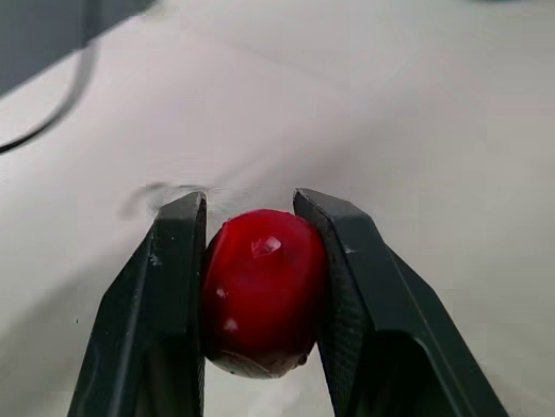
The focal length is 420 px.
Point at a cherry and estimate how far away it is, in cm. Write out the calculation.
Position in the image: (259, 289)
Opposite edges: (251, 376), (275, 211)
Apparent size = √((275 − 251)² + (376 − 211)²) = 167 px
Physical size ≈ 2.9 cm
Depth = focal length × physical size ÷ apparent size = 420 × 2.9 ÷ 167 = 7.3 cm
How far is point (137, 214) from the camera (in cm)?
34.8
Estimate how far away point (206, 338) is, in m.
0.070
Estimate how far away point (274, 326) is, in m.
0.067
